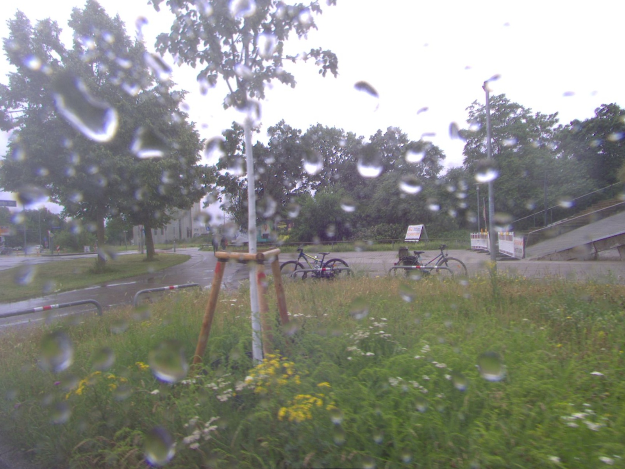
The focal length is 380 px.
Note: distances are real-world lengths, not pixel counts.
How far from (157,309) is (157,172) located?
11050 mm

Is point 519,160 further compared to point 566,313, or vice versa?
point 519,160

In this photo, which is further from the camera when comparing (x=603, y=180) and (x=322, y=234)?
(x=322, y=234)

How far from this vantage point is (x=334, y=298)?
263 inches

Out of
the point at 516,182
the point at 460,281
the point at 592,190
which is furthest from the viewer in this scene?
the point at 516,182

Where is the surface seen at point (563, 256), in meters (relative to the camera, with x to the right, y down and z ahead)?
(9.39, 0.80, 13.85)

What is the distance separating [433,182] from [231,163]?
1019 inches

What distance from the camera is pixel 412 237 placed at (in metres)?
35.2

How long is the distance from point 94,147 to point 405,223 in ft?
108

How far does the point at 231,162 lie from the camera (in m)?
50.7

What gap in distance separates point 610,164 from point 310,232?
29.0 meters

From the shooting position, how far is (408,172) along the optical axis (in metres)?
46.7

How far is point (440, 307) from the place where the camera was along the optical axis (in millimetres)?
5425

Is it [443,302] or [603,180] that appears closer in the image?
[443,302]

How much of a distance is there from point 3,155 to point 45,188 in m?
2.69

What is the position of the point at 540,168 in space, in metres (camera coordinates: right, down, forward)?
(22.77, -6.33, 37.25)

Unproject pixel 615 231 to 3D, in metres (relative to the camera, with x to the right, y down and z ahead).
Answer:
(10.94, -0.10, 13.31)

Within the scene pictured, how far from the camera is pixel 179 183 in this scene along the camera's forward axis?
26713 millimetres

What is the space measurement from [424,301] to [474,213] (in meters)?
37.4

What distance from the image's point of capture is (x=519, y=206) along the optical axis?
3668 centimetres

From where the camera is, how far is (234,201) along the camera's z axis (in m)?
49.0

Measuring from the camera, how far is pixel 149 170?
16.2 m

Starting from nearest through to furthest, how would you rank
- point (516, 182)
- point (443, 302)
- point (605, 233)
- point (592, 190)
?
point (443, 302), point (605, 233), point (592, 190), point (516, 182)
